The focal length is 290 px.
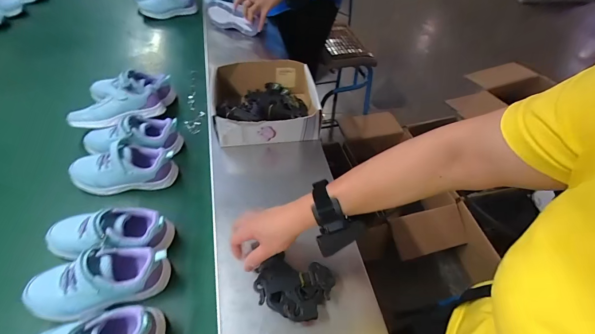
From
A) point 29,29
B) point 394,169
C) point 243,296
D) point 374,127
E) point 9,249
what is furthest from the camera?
point 374,127

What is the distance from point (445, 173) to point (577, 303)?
0.180m

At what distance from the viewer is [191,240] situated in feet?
1.795

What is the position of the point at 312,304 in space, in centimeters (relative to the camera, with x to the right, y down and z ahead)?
(2.1, 19.8, 42.4)

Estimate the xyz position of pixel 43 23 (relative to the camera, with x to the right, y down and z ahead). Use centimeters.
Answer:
(-92.4, -52.4, 107.1)

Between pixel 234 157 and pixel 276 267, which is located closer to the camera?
pixel 276 267

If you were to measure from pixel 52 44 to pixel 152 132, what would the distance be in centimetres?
76.5

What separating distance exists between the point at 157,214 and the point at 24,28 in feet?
3.369

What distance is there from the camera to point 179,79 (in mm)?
853

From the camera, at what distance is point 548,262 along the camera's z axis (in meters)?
0.188

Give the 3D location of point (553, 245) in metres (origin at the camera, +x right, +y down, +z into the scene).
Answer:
(0.165, 0.051, 0.189)

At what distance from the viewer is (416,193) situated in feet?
1.169

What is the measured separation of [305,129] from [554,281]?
48.9 centimetres

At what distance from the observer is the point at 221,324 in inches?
16.69

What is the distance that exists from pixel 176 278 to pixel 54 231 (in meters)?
0.209

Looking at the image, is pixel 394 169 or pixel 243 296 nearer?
pixel 394 169

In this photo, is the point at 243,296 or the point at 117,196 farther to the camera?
the point at 117,196

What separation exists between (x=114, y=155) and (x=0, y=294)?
1.818 feet

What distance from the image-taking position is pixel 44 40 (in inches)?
40.76

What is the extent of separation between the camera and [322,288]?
437 mm

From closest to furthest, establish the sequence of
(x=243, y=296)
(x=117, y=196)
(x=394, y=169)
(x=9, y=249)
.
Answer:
(x=394, y=169)
(x=243, y=296)
(x=117, y=196)
(x=9, y=249)

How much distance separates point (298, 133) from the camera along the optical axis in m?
0.637

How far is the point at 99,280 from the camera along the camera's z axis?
410 mm
